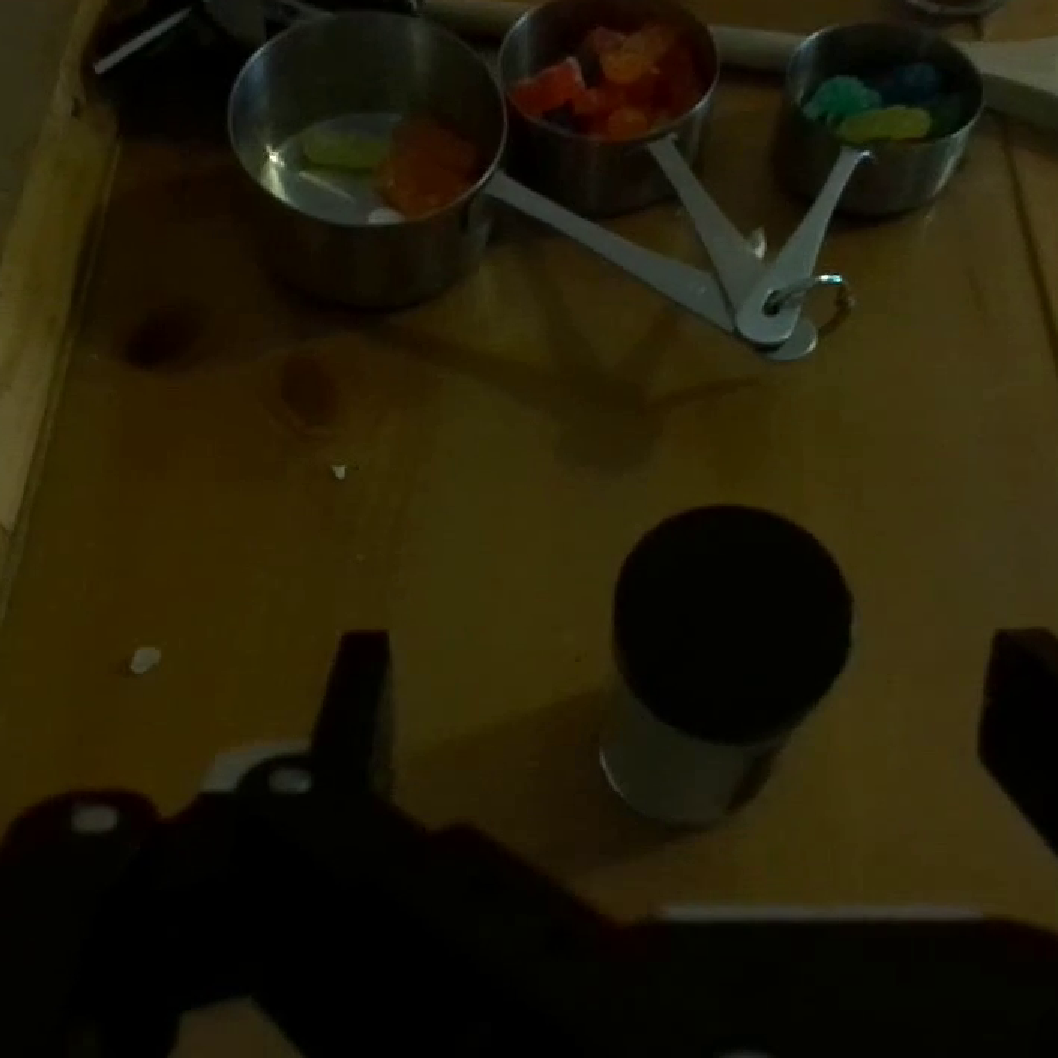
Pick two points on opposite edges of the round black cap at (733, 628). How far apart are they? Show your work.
True span ≈ 4.1 cm
Opposite edges: (733, 506), (733, 743)
Span in the image = 743 - 506 = 237 px
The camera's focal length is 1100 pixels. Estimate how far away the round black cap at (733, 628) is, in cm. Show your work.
Depth = focal length · true span / span in the image = 1100 · 4.1 / 237 = 19.0 cm
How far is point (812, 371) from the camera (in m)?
0.333
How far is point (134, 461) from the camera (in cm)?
33.5
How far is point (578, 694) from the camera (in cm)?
29.3
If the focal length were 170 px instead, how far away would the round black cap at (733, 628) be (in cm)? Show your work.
Depth = focal length · true span / span in the image = 170 · 4.1 / 237 = 2.9 cm
